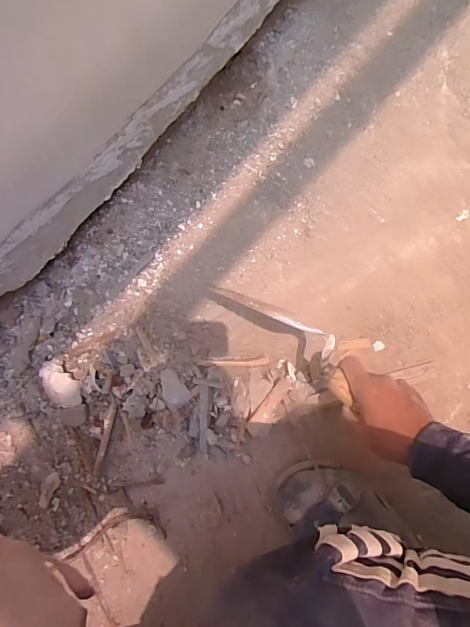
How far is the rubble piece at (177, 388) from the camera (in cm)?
54.3
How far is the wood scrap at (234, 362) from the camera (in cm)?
54.7
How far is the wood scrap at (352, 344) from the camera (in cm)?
58.6
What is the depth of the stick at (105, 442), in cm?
58.3
